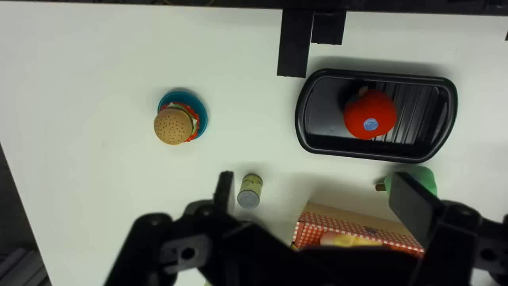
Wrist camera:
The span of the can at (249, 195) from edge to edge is 4.0 cm.
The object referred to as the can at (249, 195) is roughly 7.2 cm long.
